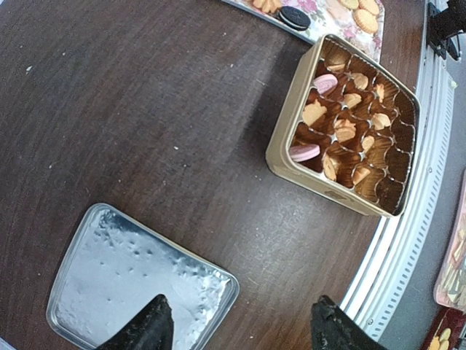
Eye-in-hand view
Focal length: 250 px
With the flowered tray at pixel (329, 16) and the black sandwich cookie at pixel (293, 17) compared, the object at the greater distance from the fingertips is the flowered tray.
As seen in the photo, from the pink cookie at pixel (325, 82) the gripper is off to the left.
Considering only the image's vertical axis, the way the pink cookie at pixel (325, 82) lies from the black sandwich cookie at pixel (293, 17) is down.
